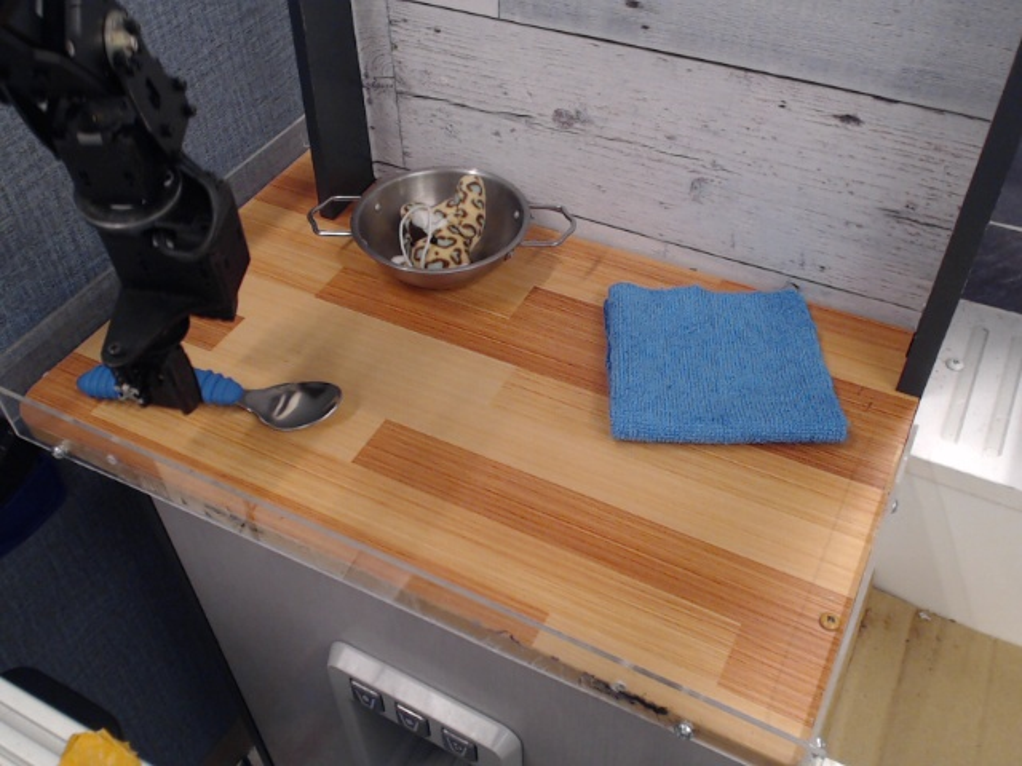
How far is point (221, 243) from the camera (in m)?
0.377
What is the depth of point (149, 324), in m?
0.388
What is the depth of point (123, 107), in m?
0.343
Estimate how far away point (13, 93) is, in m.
0.319
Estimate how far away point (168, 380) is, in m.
0.406
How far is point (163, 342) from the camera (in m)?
0.406
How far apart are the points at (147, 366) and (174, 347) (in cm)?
1.3
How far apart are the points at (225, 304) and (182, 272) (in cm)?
2.2
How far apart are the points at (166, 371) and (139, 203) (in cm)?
7.4
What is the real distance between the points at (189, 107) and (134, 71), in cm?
5.7
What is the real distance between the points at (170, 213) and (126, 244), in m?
0.025
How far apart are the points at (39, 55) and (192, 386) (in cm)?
18.1
